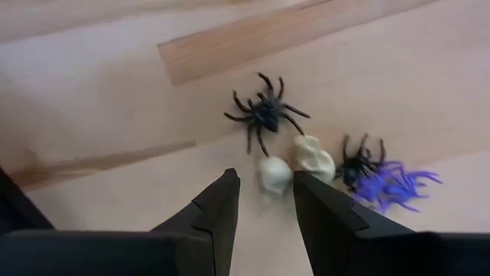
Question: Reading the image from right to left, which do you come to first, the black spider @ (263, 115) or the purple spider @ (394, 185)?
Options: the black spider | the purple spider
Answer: the purple spider

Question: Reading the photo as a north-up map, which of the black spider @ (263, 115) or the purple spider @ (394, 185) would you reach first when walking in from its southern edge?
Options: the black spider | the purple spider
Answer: the purple spider

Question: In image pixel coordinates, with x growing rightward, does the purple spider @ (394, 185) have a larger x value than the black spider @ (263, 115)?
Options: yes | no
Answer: yes

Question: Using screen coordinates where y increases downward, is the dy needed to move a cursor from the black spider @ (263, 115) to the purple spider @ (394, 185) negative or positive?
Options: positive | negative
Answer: positive

